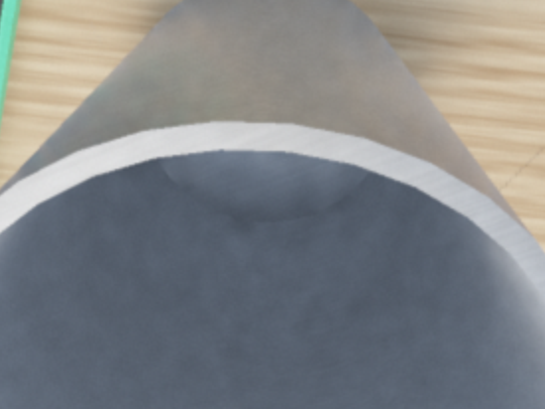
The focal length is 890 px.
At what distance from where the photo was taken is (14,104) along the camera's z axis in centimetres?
19.8

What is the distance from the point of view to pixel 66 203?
149 millimetres

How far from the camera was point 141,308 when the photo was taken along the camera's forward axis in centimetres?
16.9

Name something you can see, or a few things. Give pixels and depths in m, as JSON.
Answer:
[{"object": "cup", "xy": [250, 342], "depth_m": 0.175}]

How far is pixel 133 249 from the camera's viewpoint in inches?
6.95

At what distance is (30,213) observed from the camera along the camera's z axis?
0.419 ft

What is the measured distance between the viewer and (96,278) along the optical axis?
0.161 metres

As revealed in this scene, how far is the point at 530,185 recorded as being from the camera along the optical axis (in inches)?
8.08
